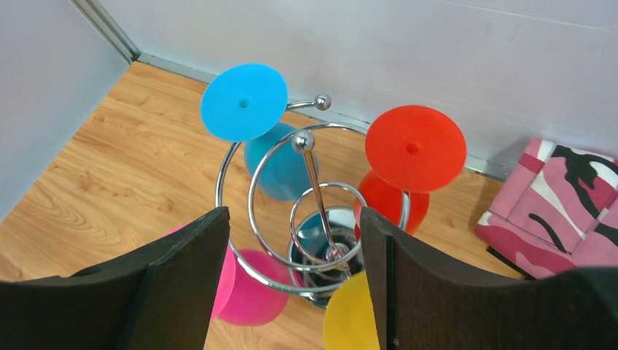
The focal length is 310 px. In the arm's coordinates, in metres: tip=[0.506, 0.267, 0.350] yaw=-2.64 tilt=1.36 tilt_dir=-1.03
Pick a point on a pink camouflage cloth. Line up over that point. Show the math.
Pink camouflage cloth: at (548, 224)
Spot straight below the gripper: (322, 272)
Error right in the image ≈ 0.262 m
Error up in the image ≈ 0.070 m
Image right, in the arm's axes = (cos(yaw), sin(yaw)) = (cos(-2.64), sin(-2.64)) = (-0.877, -0.481)
Image up, in the arm's axes = (-sin(yaw), cos(yaw)) = (0.481, -0.877)
Move = error right · image right + error up · image up = 0.262 · (-0.877, -0.481) + 0.070 · (0.481, -0.877) = (-0.196, -0.187) m
New position = tip + move = (0.506, 0.267) + (-0.196, -0.187) = (0.310, 0.080) m
Length of the move = √((-0.196)² + (-0.187)²) = 0.271 m
Lined up before the move (within 0.02 m)? 0.271 ≥ 0.02, so no
